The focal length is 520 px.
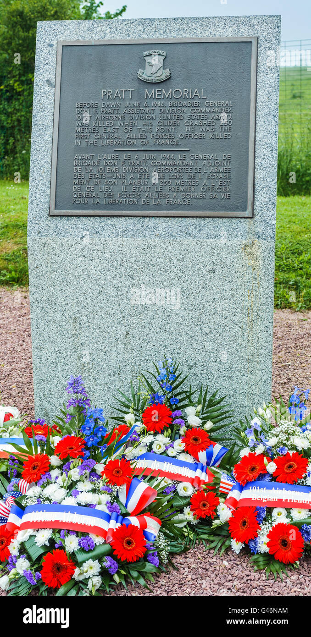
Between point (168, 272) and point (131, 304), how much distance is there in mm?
334

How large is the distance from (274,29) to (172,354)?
2.26 metres

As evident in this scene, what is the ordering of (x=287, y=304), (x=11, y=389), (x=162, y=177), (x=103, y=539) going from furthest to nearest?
(x=287, y=304)
(x=11, y=389)
(x=162, y=177)
(x=103, y=539)

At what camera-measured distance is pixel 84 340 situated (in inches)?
144

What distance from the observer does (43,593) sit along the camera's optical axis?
2316mm

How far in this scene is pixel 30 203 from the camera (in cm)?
359

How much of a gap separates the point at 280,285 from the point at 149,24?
424 cm

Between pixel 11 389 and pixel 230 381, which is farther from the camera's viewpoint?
pixel 11 389

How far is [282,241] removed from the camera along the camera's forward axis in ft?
25.5

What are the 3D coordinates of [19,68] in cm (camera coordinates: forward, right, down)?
(1098, -288, -531)

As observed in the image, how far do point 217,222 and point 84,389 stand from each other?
4.60 feet

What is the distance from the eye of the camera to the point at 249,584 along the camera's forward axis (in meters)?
2.37

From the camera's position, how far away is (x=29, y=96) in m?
11.0

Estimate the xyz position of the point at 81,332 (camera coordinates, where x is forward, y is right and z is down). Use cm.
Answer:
(365, -52, 10)

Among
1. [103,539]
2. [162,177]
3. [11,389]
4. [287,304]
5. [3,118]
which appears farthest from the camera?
[3,118]

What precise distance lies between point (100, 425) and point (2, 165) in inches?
377

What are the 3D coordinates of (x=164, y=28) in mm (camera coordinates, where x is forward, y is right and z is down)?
(3504, 64, -1966)

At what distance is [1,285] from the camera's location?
296 inches

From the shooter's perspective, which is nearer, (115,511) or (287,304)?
(115,511)

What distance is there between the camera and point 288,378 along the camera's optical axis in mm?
5031

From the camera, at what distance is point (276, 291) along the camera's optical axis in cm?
701
